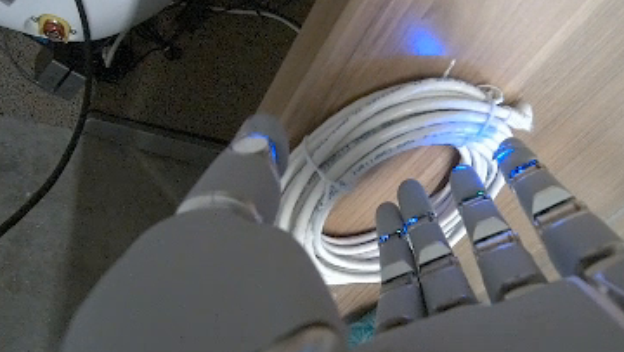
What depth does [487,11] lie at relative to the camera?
0.546 ft

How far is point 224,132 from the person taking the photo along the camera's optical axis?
1314mm

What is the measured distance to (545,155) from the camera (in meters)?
0.27

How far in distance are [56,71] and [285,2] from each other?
566 mm

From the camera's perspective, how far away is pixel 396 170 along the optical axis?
22.9 centimetres

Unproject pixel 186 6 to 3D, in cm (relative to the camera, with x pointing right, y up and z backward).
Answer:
(-31.0, 39.0, -105.4)

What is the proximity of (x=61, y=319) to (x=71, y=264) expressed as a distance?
0.405 feet

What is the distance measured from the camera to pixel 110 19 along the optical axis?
2.175ft

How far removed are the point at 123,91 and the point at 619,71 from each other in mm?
1179

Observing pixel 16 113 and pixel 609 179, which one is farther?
pixel 16 113

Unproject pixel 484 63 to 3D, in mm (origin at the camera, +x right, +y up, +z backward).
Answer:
(87, 51, -188)

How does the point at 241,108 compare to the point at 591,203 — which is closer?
the point at 591,203

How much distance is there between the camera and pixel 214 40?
1.12 m

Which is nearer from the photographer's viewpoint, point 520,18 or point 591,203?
point 520,18

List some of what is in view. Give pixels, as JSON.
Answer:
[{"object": "cable", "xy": [387, 122]}]

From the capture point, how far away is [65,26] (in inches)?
25.58

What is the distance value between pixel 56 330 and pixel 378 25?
94.4 cm

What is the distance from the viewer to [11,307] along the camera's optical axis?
827 mm
